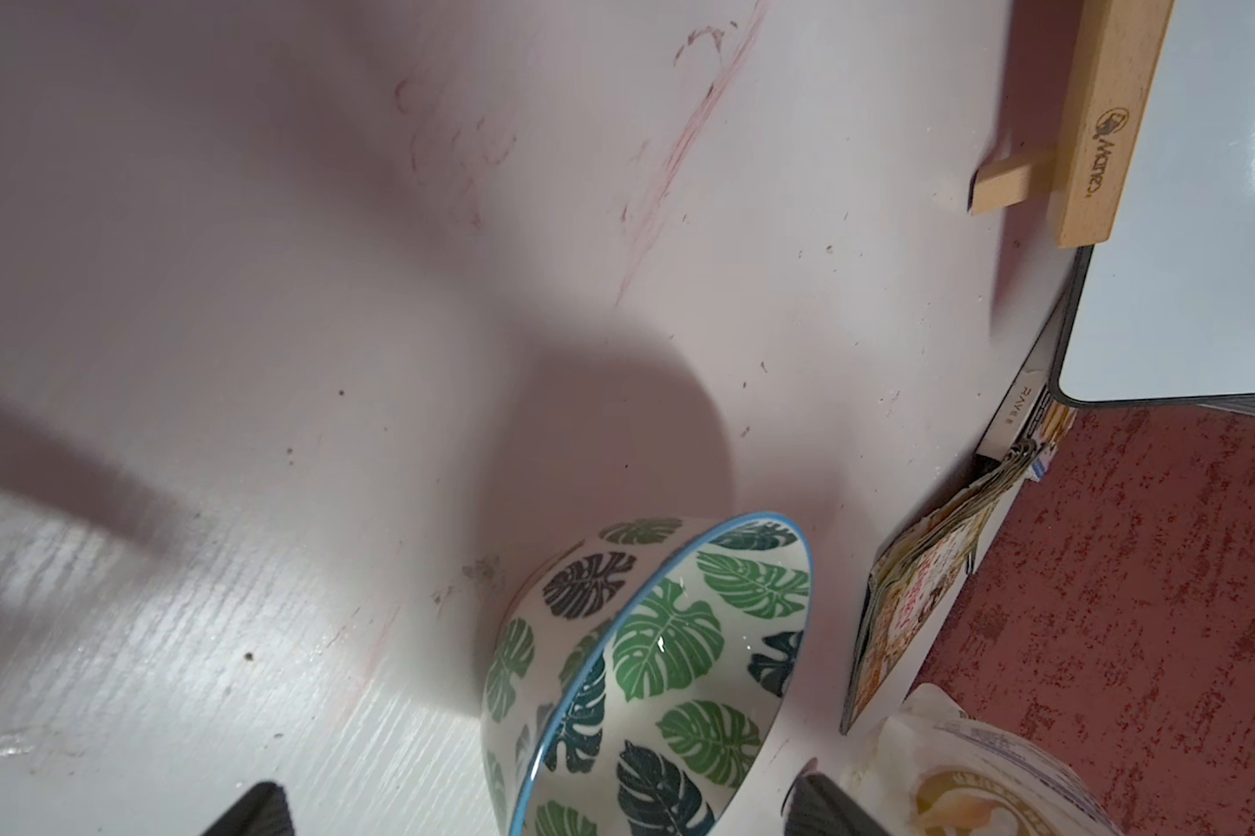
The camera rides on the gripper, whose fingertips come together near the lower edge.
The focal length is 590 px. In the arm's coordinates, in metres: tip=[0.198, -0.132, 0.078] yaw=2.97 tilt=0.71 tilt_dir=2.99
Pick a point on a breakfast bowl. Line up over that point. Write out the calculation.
Breakfast bowl: at (661, 678)
Going straight down, the gripper lands at: (358, 600)
Error right in the picture ≈ 0.097 m
Error up in the picture ≈ -0.069 m
Picture right, in the arm's axes = (cos(yaw), sin(yaw)) = (cos(2.97), sin(2.97)) = (-0.985, 0.171)
Picture up, in the arm's axes = (-sin(yaw), cos(yaw)) = (-0.171, -0.985)
Move = error right × picture right + error up × picture up = 0.097 × (-0.985, 0.171) + (-0.069) × (-0.171, -0.985) = (-0.084, 0.085) m
New position = tip + move = (0.198, -0.132) + (-0.084, 0.085) = (0.114, -0.047) m
Length of the move = √((-0.084)² + 0.085²) = 0.120 m
Lined up already (within 0.02 m)? 0.120 ≥ 0.02, so no
